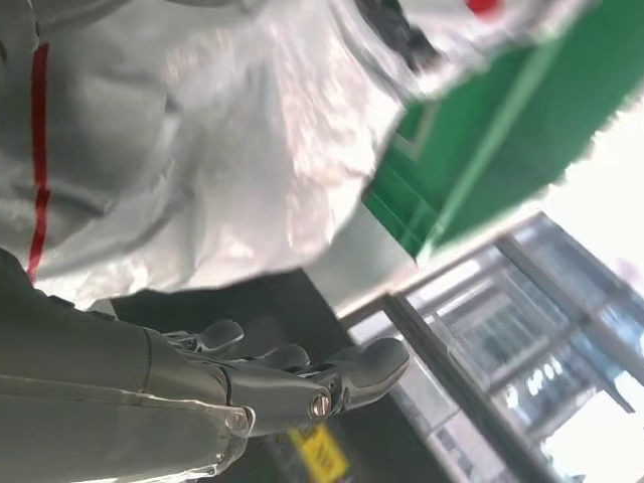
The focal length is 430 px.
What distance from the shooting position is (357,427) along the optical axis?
0.888ft

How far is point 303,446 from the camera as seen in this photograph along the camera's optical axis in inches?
10.23

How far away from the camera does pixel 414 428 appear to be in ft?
0.895

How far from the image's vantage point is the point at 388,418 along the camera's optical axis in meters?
0.276

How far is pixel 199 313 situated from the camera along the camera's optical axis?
0.310 m

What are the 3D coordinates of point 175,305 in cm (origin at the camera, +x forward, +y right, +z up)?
(31.0, -10.8, -4.7)

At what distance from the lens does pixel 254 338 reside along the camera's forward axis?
0.991 feet

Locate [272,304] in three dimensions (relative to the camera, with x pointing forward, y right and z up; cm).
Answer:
(32.0, -3.8, -4.7)

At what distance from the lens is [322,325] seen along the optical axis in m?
0.314

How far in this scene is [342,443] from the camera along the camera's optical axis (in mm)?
264

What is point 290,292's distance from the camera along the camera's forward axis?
0.329 metres
